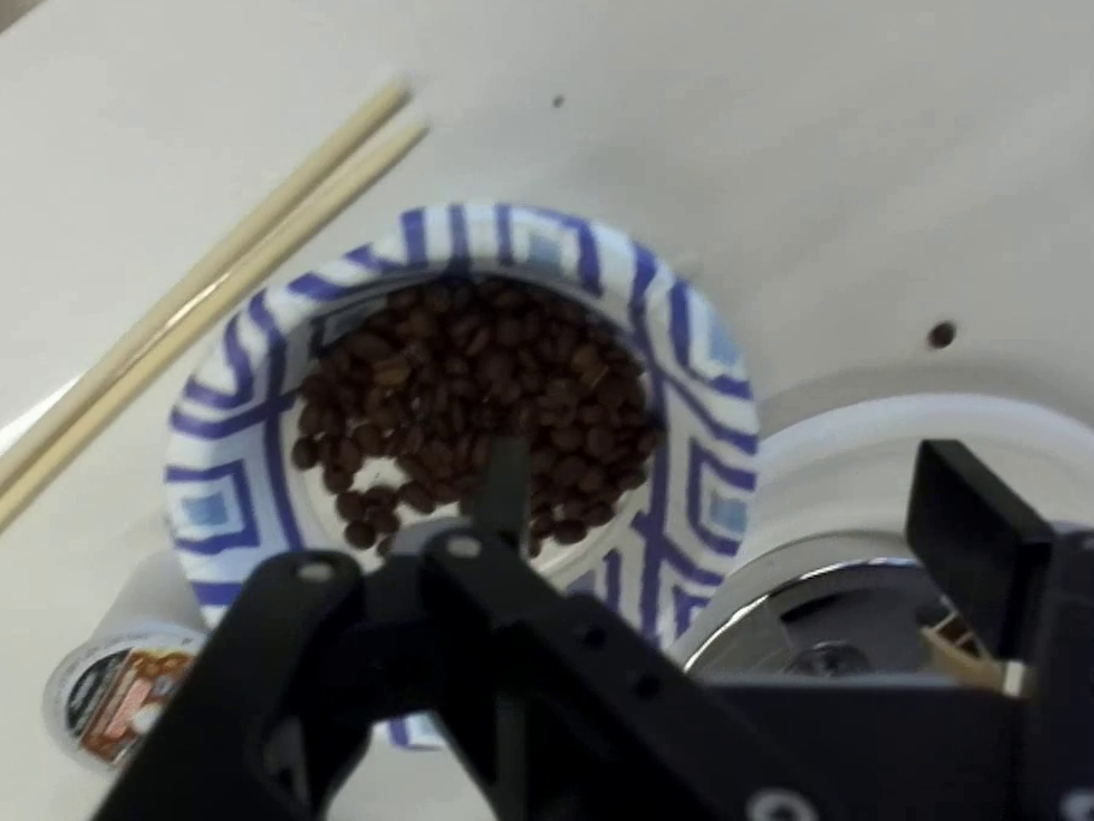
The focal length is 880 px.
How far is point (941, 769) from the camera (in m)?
0.084
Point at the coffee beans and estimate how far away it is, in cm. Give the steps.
Position in the image: (490, 377)
Endpoints: (304, 408), (657, 420)
Size in the image = √((657 - 304)² + (420 - 408)²) = 353 px
Real size ≈ 9.7 cm
Depth = focal length × real size / size in the image = 880 × 9.7 / 353 = 24.2 cm
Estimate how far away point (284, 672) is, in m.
0.093
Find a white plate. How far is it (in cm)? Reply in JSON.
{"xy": [923, 417], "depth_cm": 26.5}
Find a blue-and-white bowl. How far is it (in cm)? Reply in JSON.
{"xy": [195, 454], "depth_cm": 20.9}
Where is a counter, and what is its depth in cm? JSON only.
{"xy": [839, 135], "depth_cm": 24.3}
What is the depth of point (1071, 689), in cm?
8.6
